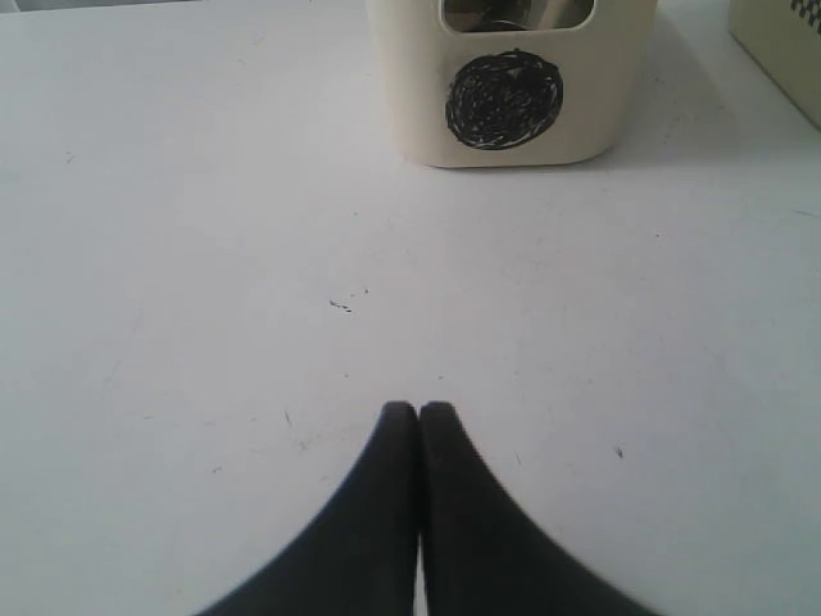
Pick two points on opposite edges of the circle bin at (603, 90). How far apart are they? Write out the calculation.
Real span ~ 14.4 cm
Edges: (381, 84), (633, 84)
Span in pixels = 633 - 381 = 252 px
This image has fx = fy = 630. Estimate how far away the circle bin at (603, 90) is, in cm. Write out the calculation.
Depth = focal length * real span / span in pixels = 630 * 14.4 / 252 = 36.0 cm
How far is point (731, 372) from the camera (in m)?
0.278
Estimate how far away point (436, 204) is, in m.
0.380
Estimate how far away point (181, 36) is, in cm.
58.1
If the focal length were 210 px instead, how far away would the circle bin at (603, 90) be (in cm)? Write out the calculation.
Depth = focal length * real span / span in pixels = 210 * 14.4 / 252 = 12.0 cm
